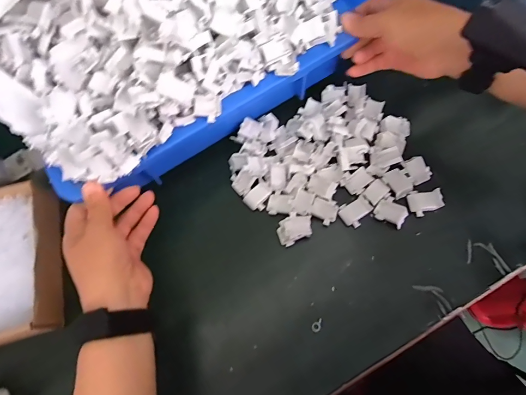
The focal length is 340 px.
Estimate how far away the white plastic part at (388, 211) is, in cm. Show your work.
Edge pixels: (377, 204), (404, 219)
Actual span ≈ 3.6 cm
Span in the image = √((404 − 377)² + (219 − 204)²) = 31 px
Distance = focal length × actual span / span in the image = 340 × 3.6 / 31 = 39.5 cm
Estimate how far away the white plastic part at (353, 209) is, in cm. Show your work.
Edge pixels: (344, 222), (367, 200)
Actual span ≈ 3.7 cm
Span in the image = √((367 − 344)² + (222 − 200)²) = 32 px
Distance = focal length × actual span / span in the image = 340 × 3.7 / 32 = 39.3 cm
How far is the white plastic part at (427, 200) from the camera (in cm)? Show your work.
Edge pixels: (408, 207), (442, 195)
Actual span ≈ 4.1 cm
Span in the image = √((442 − 408)² + (207 − 195)²) = 36 px
Distance = focal length × actual span / span in the image = 340 × 4.1 / 36 = 38.7 cm
